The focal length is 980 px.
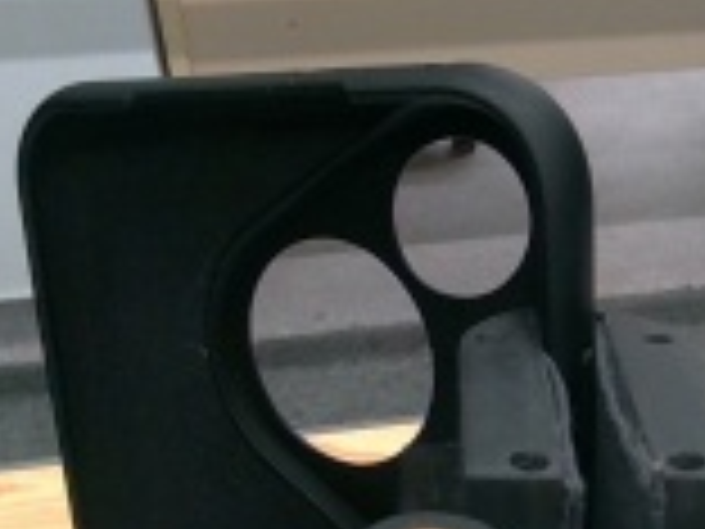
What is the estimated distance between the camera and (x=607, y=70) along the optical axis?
1364 millimetres

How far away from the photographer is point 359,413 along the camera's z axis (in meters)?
1.336

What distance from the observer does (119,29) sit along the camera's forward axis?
1243 millimetres

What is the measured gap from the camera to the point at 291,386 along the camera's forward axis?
4.568 feet

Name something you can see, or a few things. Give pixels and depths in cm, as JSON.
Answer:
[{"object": "black phone case", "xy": [160, 386], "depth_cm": 15.4}]

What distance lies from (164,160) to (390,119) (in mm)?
34

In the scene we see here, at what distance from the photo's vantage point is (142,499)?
0.161 meters

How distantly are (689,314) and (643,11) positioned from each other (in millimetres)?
451

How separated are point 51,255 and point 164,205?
0.020 metres

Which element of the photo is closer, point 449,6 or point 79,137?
point 79,137

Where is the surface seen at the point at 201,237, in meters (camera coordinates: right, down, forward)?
(-0.021, -0.004, 0.145)

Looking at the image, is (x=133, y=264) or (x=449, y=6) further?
(x=449, y=6)

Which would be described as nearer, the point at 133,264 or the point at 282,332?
the point at 133,264

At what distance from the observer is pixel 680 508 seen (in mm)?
74

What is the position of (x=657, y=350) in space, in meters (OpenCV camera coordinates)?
(0.032, 0.009, 0.100)

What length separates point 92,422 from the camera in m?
0.158

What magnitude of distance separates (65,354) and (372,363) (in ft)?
4.162

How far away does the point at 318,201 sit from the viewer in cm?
14.0
